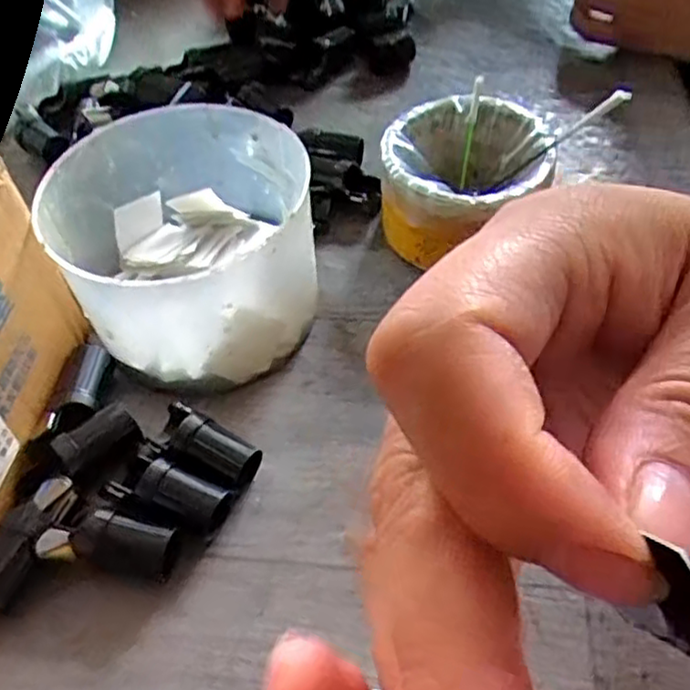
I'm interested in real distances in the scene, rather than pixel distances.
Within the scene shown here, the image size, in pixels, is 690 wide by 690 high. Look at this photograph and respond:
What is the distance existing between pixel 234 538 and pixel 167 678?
0.182ft

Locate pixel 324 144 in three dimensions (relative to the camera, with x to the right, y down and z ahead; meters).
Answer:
(-0.012, -0.118, 0.407)

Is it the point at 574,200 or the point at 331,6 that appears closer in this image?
the point at 574,200

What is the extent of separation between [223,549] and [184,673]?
0.153 feet

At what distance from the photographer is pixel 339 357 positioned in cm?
33.0

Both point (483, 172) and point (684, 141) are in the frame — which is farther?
point (684, 141)

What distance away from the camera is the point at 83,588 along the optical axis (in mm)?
272

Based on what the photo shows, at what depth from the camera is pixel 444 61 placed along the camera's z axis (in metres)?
0.48

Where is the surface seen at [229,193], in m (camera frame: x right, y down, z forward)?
(-0.061, -0.080, 0.365)

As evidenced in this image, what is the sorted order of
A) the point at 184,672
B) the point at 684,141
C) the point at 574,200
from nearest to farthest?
the point at 574,200, the point at 184,672, the point at 684,141

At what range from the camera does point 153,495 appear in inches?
10.80

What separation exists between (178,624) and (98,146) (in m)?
0.21

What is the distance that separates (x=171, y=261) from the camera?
33.4 centimetres

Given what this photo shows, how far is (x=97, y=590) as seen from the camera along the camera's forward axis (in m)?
0.27

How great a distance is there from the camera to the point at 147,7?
21.71 inches

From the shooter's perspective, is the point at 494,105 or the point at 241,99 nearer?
the point at 494,105

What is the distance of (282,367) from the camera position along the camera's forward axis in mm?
327

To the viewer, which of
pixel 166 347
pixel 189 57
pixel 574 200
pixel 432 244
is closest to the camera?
pixel 574 200

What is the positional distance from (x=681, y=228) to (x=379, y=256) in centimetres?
25.2

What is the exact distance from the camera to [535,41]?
48.8cm

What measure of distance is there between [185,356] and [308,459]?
7.0 cm

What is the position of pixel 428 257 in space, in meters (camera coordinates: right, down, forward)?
(0.043, -0.045, 0.354)

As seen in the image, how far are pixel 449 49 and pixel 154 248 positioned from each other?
267 millimetres
